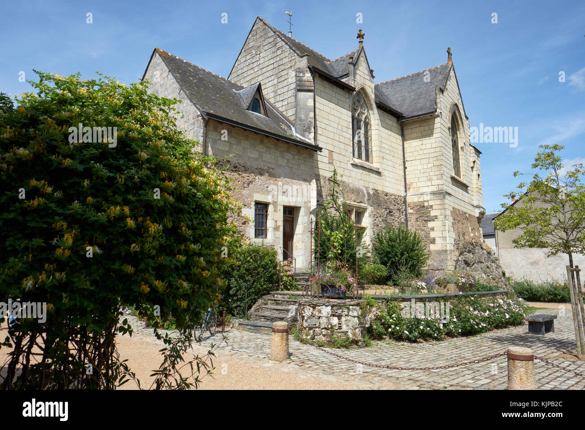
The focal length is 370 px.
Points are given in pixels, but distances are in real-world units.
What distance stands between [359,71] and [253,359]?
13046 millimetres

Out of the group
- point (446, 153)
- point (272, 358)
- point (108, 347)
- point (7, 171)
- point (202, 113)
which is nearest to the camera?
point (7, 171)

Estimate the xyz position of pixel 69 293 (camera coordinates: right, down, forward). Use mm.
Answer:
(-1434, 503, 2398)

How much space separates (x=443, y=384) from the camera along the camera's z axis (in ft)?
16.3

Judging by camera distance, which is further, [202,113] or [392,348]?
[202,113]

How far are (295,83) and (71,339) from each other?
1242cm

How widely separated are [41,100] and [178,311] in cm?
201

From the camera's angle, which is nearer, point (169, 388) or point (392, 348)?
point (169, 388)

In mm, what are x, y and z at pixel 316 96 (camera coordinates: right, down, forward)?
(869, -4363, 13695)

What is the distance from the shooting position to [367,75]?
16.0m

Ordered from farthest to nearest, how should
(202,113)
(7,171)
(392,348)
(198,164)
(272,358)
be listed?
(202,113)
(392,348)
(272,358)
(198,164)
(7,171)

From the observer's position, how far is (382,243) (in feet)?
48.0

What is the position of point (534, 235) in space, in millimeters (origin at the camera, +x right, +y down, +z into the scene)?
(5175, 428, 7949)

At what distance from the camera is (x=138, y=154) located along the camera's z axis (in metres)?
2.98

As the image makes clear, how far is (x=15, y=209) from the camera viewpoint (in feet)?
7.93

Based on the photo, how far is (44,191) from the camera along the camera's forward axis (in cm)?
250

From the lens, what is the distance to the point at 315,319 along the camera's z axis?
7.58 meters

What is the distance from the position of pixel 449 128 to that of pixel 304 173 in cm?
971

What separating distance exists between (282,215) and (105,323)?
31.7ft

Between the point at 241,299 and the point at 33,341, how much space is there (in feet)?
24.0

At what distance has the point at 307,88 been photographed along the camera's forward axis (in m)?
13.5

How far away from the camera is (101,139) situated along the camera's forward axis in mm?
2846
